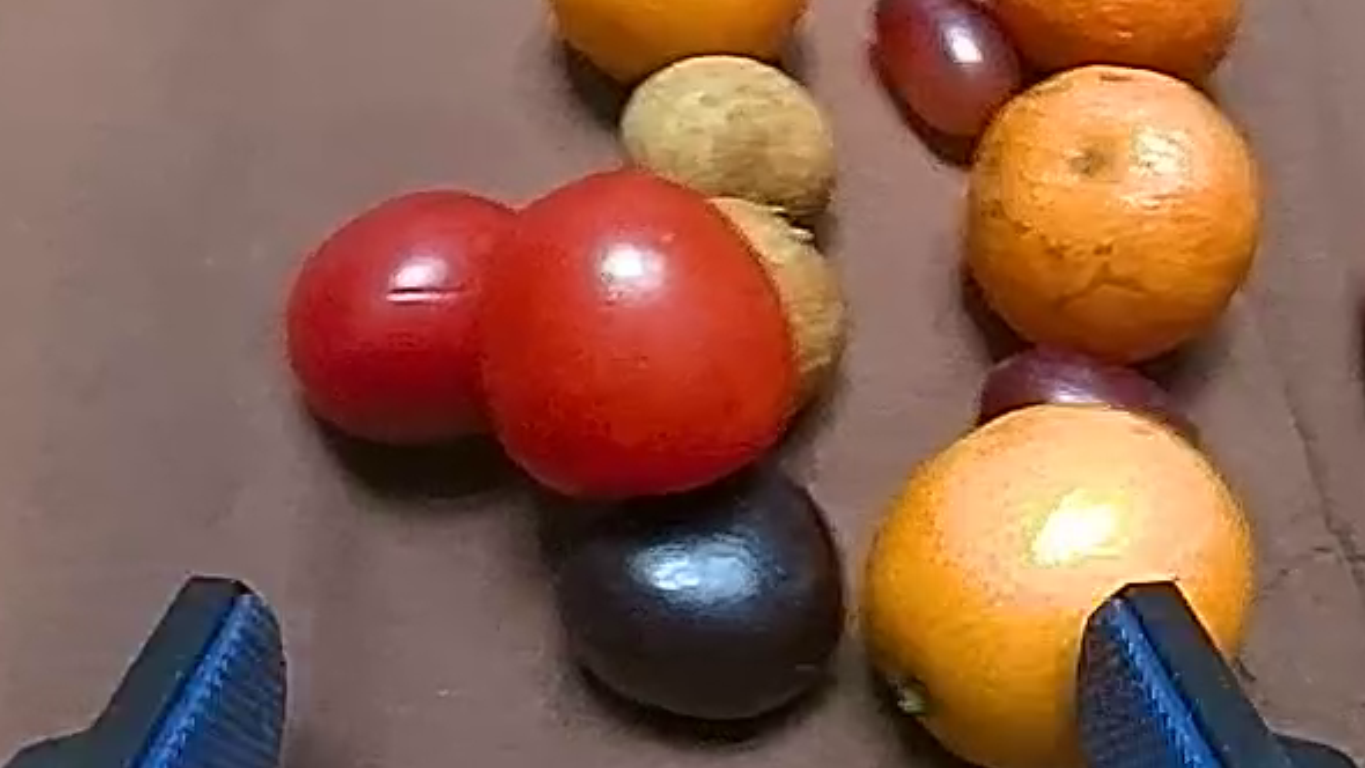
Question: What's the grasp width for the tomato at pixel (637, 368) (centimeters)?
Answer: approx. 2.9 centimetres

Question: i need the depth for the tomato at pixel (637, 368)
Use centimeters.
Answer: approx. 13.2 centimetres

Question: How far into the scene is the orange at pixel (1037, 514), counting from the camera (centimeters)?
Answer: approx. 13.1 centimetres

